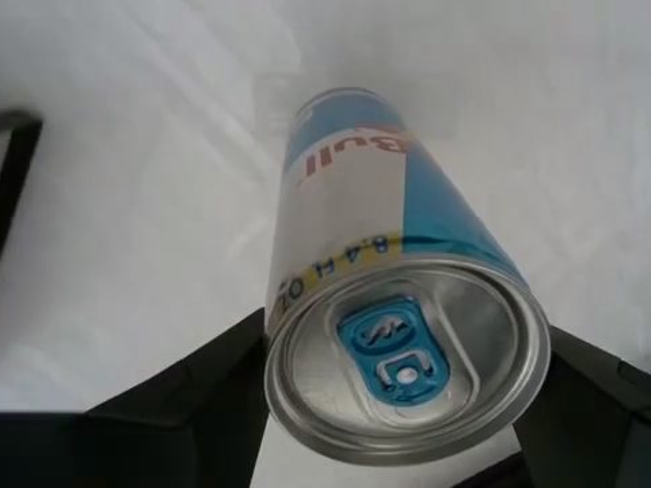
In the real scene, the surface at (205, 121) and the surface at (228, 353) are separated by 0.152 m, point to point.
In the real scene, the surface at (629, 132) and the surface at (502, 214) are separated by 0.067 m, point to point.
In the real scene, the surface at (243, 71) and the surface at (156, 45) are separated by 0.039 m, point to point.
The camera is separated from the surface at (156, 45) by 0.192 m.
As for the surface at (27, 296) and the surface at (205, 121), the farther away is the surface at (27, 296).
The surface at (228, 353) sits 0.079 m from the camera.
